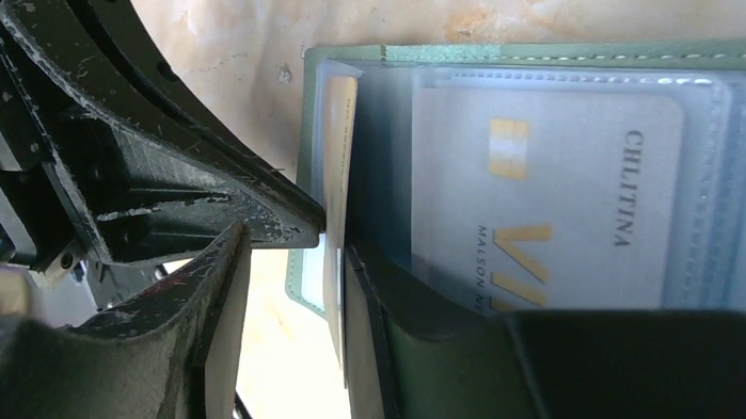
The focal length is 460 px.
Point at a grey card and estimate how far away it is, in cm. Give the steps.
Position in the image: (546, 165)
Edge pixels: (412, 198), (672, 208)
Apparent size = sqrt((672 - 412)^2 + (208 - 198)^2) = 260 px
Real size: about 6.1 cm
Depth = focal length * real size / apparent size = 460 * 6.1 / 260 = 10.8 cm
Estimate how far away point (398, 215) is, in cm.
14.6
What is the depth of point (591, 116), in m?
0.100
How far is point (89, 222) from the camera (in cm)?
16.1
